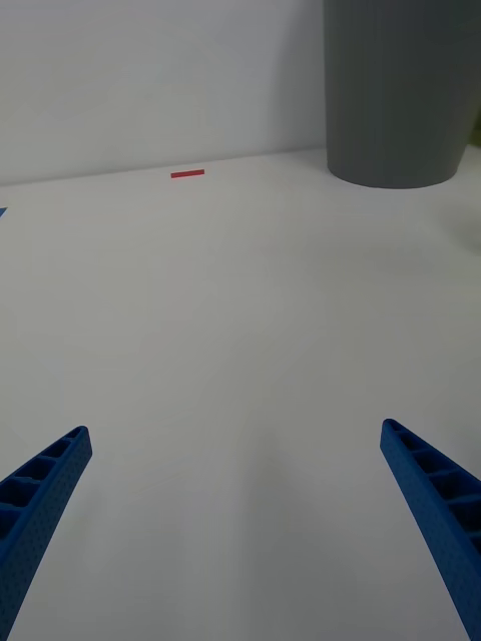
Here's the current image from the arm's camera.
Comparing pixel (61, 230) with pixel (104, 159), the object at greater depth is pixel (104, 159).
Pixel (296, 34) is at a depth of 47.2 cm.
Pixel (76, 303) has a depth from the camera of 31.3 cm.
